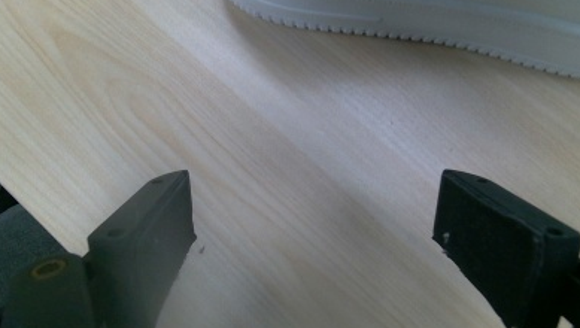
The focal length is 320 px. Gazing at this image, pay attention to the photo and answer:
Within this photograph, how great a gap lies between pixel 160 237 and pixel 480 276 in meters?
0.079

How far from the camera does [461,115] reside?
0.481 feet

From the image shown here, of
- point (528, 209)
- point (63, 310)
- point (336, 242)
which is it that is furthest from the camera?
point (336, 242)

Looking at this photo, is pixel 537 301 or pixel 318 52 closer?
pixel 537 301

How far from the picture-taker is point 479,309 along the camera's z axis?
141 millimetres

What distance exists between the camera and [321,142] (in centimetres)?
14.8

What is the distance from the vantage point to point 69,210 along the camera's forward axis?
0.151 metres

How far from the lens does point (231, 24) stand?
0.153 meters

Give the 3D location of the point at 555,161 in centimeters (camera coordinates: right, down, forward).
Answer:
(11.7, -0.1, 14.4)

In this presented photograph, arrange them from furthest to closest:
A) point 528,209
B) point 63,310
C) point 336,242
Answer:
point 336,242 → point 528,209 → point 63,310

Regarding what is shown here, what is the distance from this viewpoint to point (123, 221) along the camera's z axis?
0.069 metres

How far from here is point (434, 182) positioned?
0.477 feet

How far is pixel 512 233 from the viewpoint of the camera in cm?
6.9

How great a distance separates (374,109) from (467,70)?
0.045 meters

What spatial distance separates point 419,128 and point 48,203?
0.583 feet

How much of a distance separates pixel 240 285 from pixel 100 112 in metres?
0.106

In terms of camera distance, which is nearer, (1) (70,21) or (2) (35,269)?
(2) (35,269)

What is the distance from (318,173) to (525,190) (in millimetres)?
91

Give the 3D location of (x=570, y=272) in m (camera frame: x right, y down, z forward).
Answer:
(0.055, 0.021, 0.064)

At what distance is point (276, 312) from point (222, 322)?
0.025 metres

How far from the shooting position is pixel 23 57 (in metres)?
0.157

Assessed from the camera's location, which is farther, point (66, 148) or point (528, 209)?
point (66, 148)

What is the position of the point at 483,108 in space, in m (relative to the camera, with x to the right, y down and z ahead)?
(0.087, -0.025, 0.147)
